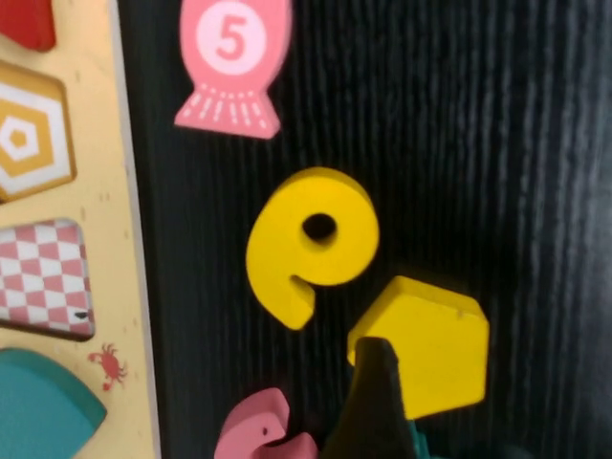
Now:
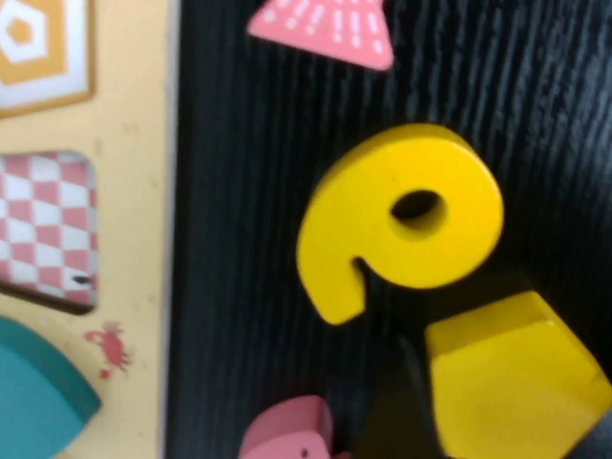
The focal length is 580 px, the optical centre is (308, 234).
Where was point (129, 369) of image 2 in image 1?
[124, 380]
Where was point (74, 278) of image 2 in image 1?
[76, 314]
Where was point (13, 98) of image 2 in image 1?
[18, 185]
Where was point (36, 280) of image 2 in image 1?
[48, 319]
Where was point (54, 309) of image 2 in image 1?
[62, 339]
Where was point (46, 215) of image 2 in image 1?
[50, 268]
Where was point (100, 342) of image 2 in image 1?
[101, 361]
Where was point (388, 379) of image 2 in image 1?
on the gripper
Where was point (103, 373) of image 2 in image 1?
[105, 386]
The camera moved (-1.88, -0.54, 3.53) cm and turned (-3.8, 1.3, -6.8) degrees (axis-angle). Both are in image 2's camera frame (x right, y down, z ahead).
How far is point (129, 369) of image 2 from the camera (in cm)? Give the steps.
Match in image 1: (124, 380)
Lens distortion: small
With the camera's turn undone = (124, 380) rotated by (3.8, -1.3, 6.8) degrees = (98, 317)
Parallax in y = 317 − 369 = -52 px
Pixels from centre = 317 − 234 = 83 px
Depth = (focal length × move down − pixels from centre × move ahead) / parallax = (580 × (-0.54) − 83 × 3.53) / (-52) = (-313.2 − 292.99) / (-52) = -606.19 / (-52) = 11.7 cm
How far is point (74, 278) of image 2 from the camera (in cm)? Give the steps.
Match in image 1: (76, 314)
Lens distortion: small
With the camera's turn undone = (76, 314) rotated by (3.8, -1.3, 6.8) degrees = (56, 247)
Parallax in y = 247 − 278 = -31 px
Pixels from centre = 247 − 234 = 13 px
Depth = (focal length × move down − pixels from centre × move ahead) / parallax = (580 × (-0.54) − 13 × 3.53) / (-31) = (-313.2 − 45.89) / (-31) = -359.09 / (-31) = 11.6 cm
